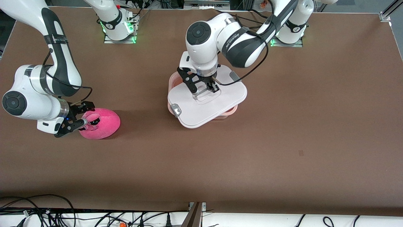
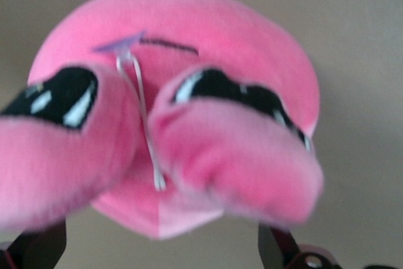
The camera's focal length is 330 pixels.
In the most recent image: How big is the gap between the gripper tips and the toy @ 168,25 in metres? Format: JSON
{"estimate_m": 0.092}
